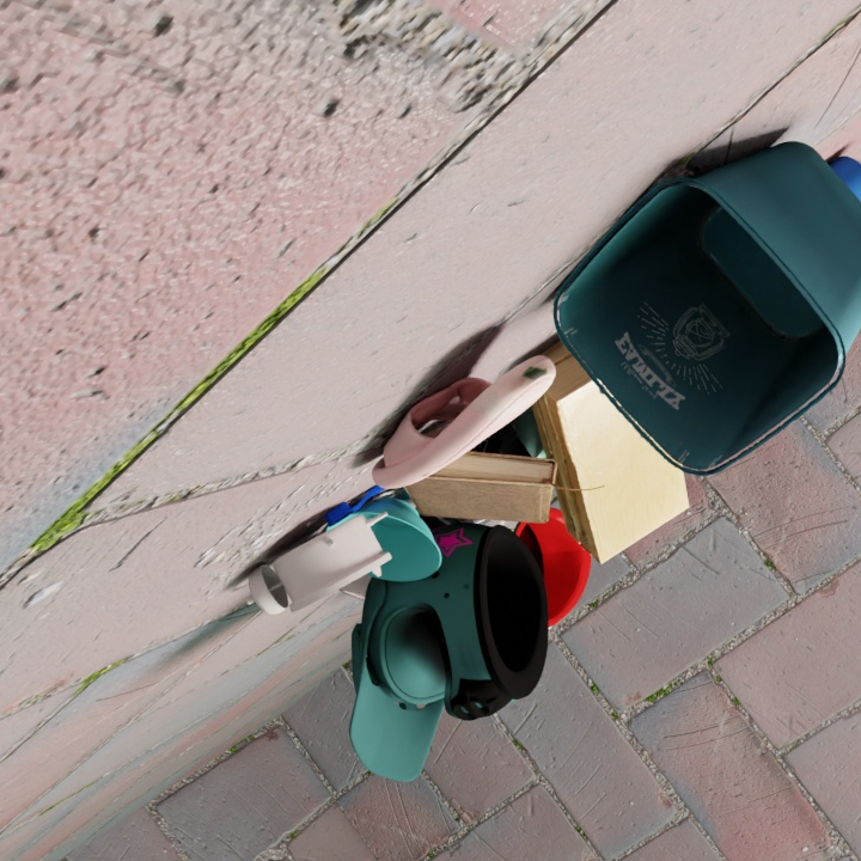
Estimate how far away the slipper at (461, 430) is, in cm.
90.6
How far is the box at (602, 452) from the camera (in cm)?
113.2
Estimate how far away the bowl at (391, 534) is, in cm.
113.4
